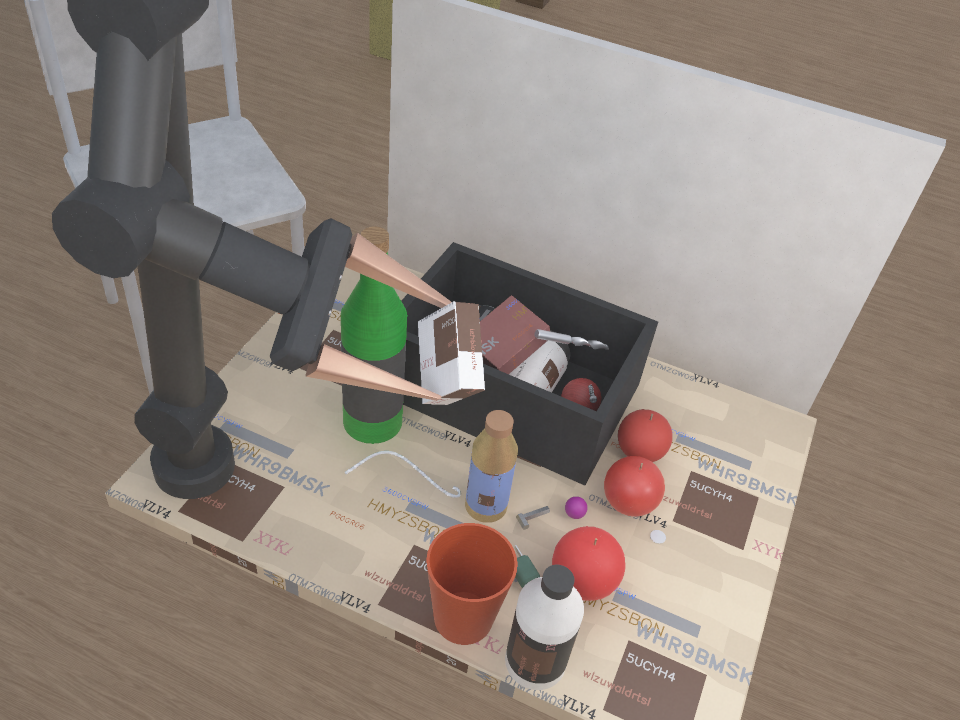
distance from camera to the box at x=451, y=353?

around 0.83 meters

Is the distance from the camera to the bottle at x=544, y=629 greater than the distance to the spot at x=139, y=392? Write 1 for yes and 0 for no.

0

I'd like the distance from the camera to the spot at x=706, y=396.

around 1.28 meters

